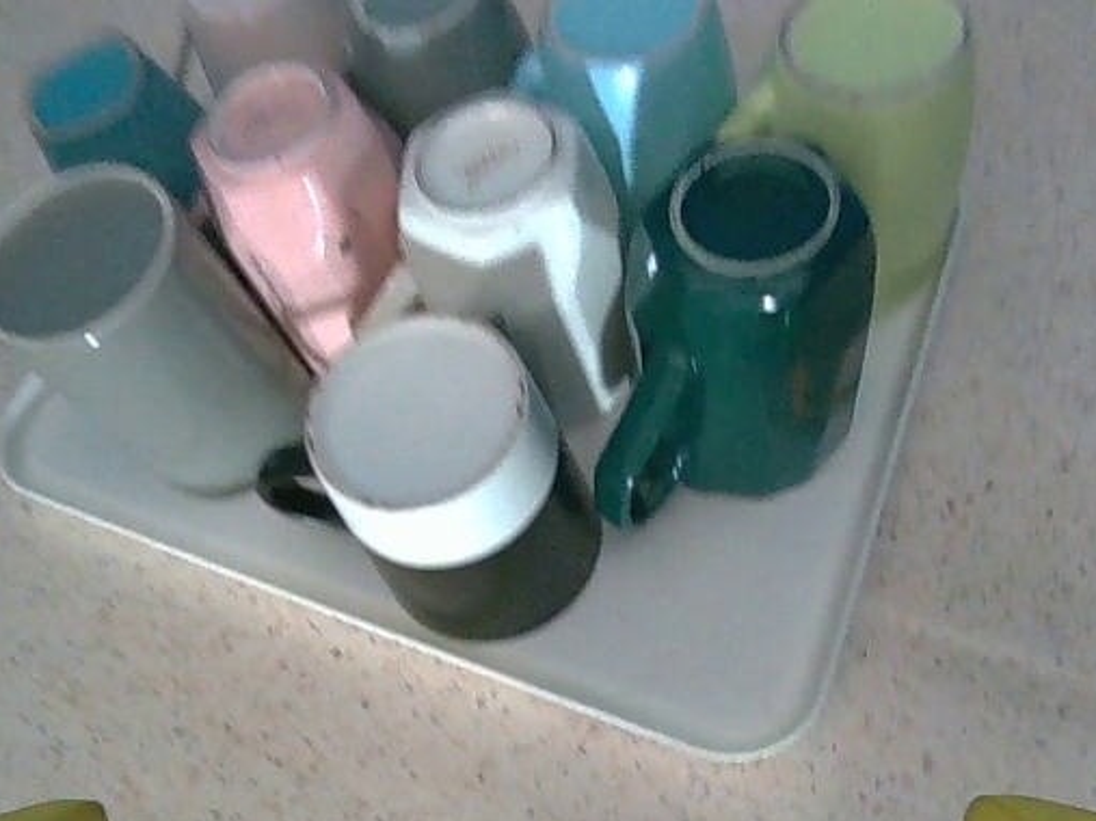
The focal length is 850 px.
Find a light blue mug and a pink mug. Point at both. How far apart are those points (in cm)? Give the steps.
Light blue mug: at (638, 70), depth ≈ 27.8 cm
Pink mug: at (297, 160), depth ≈ 28.0 cm
Offset across the image ≈ 11.7 cm
Depth offset = 28.0 - 27.8 = 0.2 cm
Straight-line distance = sqrt(offset across the image^2 + depth offset^2) = sqrt(11.7^2 + 0.2^2) = 11.7 cm
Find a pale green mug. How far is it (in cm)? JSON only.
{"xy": [865, 81], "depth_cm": 25.6}
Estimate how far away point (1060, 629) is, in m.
0.29
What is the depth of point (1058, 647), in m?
0.29
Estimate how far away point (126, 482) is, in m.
0.38
